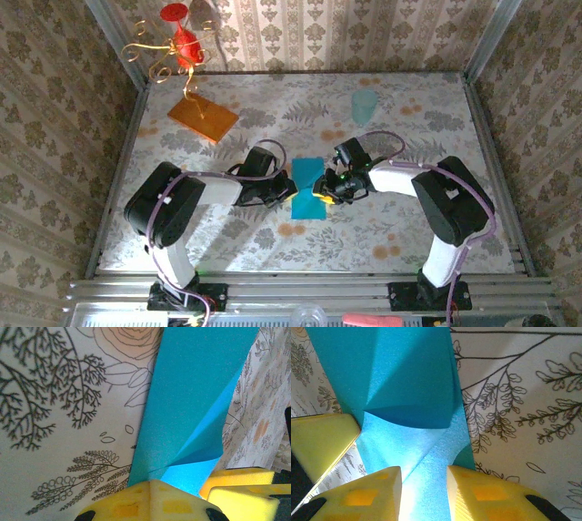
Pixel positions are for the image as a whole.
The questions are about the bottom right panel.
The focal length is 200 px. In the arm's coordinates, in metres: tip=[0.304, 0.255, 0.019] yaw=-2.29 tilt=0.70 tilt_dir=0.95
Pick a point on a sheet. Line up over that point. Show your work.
Sheet: pixel (385, 339)
Where the gripper would land: (434, 465)
Gap right in the picture: about -0.025 m
Gap up in the picture: about 0.059 m
Picture right, in the arm's axes = (cos(yaw), sin(yaw)) = (cos(-2.29), sin(-2.29)) = (-0.659, -0.752)
Picture up, in the arm's axes = (-sin(yaw), cos(yaw)) = (0.752, -0.659)
Move = gap right * picture right + gap up * picture up = -0.025 * (-0.659, -0.752) + 0.059 * (0.752, -0.659) = (0.061, -0.020) m
Goal = tip + move = (0.304, 0.255) + (0.061, -0.020) = (0.365, 0.235) m
Distance to move = sqrt(0.061^2 + (-0.020)^2) = 0.064 m
Lined up to begin with (within 0.02 m)? 0.064 >= 0.02, so no
